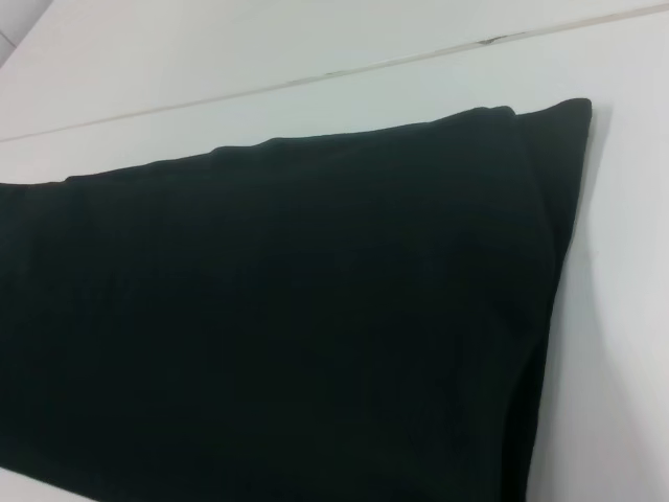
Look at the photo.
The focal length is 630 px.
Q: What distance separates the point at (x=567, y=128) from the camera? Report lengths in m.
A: 0.298 m.
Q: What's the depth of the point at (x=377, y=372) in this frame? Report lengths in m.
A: 0.269 m.
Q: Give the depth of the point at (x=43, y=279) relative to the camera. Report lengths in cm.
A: 43.7 cm.
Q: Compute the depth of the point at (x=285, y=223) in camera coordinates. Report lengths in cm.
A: 35.9 cm.
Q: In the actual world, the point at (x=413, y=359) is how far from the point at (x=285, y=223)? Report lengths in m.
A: 0.129 m.
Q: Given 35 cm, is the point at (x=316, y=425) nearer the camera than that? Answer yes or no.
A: Yes.
